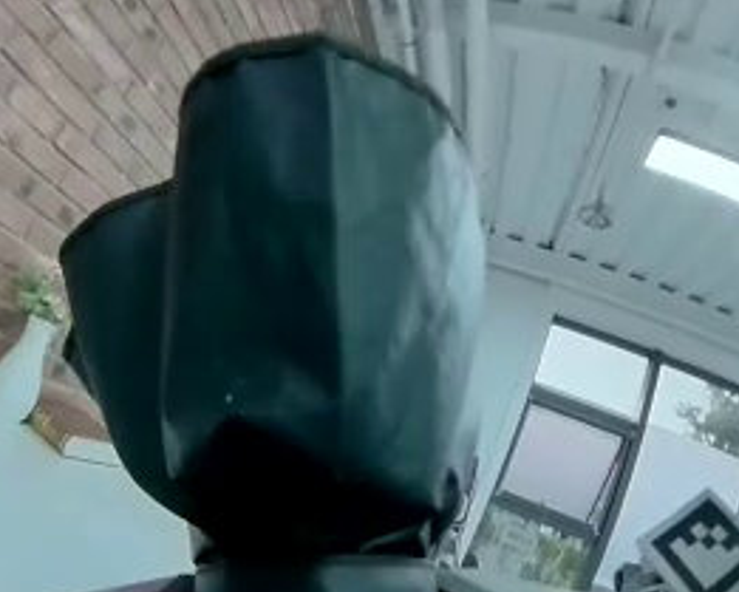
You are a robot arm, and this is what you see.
Prompt: Tell me which of the surface at (573, 409) and the point at (318, 361) is more distant from the lens.
Response: the surface at (573, 409)

Prompt: Is it the case that the surface at (276, 375) is closer to the camera than the surface at (573, 26)? Yes or no?
Response: yes

Prompt: Between the surface at (225, 9) and the surface at (114, 4), which is at greater depth?
Response: the surface at (225, 9)

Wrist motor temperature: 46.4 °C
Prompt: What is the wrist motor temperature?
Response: The wrist motor temperature is 46.4 °C.

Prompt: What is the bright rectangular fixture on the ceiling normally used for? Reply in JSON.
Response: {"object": "ceiling light", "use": "lighting the room"}

Prompt: What is the distance between the point at (318, 361) and the surface at (573, 409), measured point to point? Roughly is fine.
Response: 3466 mm

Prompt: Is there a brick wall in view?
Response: Yes, at the upper left.

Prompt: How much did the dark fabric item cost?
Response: Can't tell from the photo.

